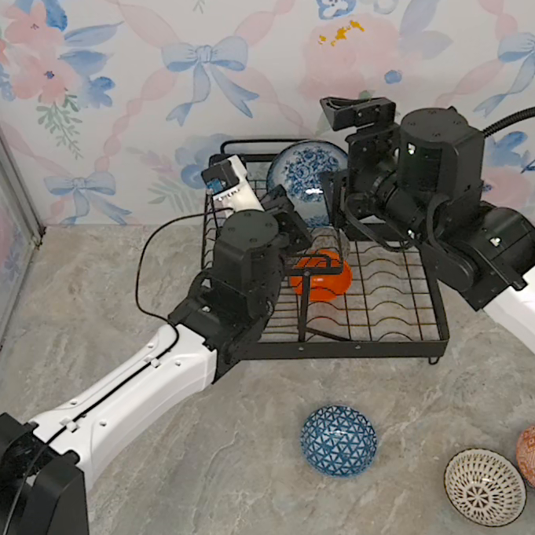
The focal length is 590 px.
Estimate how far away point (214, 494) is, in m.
0.89
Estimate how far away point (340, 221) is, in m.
0.67
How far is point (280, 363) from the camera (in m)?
1.02
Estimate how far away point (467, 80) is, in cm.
100.4
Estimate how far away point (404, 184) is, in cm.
52.3
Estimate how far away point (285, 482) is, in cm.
89.7
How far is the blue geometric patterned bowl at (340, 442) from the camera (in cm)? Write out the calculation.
Edges: (302, 442), (379, 442)
Actual size: about 11.8 cm
Apparent size = 379 - 302 = 77 px
Distance = focal length * actual size / apparent size = 590 * 11.8 / 77 = 90.4 cm
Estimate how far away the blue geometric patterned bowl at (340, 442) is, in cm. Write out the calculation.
Edges: (340, 405), (340, 478)
Actual size: about 10.9 cm
Apparent size = 478 - 405 = 73 px
Distance = focal length * actual size / apparent size = 590 * 10.9 / 73 = 88.1 cm
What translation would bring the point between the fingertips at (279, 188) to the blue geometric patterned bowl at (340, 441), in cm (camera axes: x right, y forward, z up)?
9.6, 14.2, -37.4
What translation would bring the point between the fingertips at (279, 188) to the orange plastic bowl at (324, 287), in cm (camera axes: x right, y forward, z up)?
8.1, 30.4, -13.1
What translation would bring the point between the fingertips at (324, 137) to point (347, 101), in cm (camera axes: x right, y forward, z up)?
2.1, -5.3, 2.4
